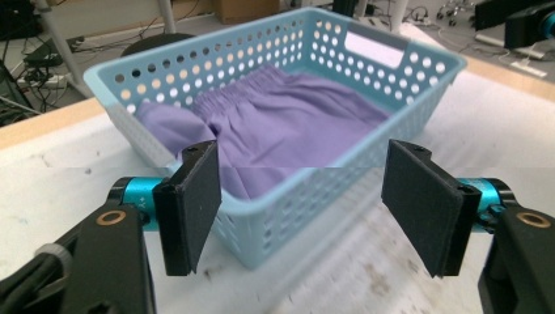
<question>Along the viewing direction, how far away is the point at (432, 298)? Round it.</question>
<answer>8 in.</answer>
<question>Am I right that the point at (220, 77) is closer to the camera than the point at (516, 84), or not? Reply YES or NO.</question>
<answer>YES.</answer>
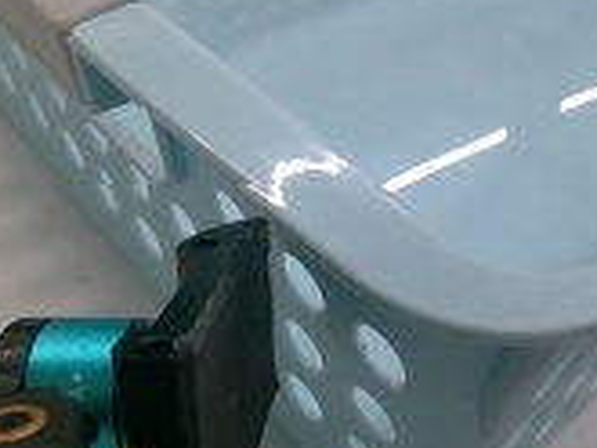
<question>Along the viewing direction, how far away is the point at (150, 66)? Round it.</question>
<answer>4 in.</answer>
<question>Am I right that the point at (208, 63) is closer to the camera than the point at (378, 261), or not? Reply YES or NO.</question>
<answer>NO.</answer>
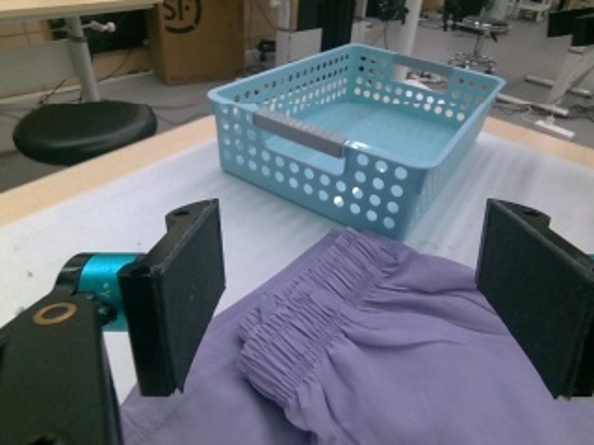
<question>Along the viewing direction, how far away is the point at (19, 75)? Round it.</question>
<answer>62 in.</answer>
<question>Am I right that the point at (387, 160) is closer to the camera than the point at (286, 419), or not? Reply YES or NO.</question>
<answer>NO.</answer>
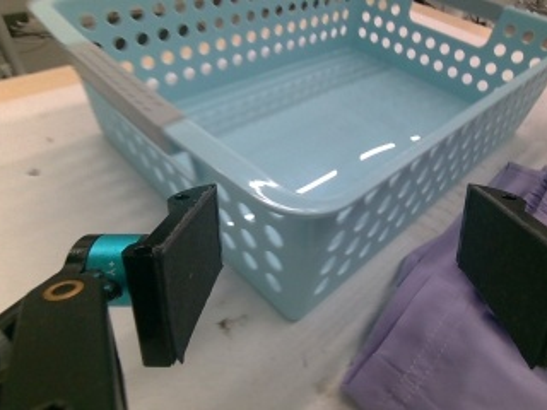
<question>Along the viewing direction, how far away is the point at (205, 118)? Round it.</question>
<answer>11 in.</answer>
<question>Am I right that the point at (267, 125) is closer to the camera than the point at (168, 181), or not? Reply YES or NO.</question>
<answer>NO.</answer>
